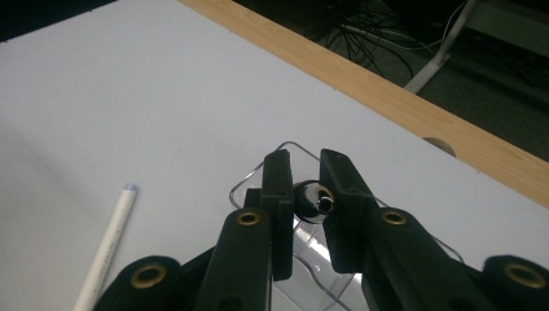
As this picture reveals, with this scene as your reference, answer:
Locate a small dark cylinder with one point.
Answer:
[311,200]

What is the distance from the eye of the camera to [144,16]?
45.8cm

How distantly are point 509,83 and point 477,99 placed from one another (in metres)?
0.300

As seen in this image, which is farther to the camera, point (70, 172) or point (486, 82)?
point (486, 82)

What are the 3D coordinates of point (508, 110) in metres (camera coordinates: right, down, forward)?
(1.204, -0.230, 1.438)

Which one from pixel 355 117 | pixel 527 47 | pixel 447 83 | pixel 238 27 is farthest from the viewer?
pixel 447 83

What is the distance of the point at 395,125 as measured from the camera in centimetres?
35.6

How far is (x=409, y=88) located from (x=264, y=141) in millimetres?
1384

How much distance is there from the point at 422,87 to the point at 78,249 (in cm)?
164.0

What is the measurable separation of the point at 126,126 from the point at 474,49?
212.0 centimetres

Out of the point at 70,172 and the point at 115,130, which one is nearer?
the point at 70,172

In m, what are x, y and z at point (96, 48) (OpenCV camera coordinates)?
(-0.255, -0.153, 0.399)

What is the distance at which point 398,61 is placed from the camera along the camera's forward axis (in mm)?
1635

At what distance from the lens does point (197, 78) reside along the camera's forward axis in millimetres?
380

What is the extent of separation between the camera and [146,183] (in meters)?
0.282

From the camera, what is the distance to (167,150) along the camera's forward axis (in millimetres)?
307

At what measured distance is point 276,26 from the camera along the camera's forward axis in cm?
50.3

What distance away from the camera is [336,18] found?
67.31 inches
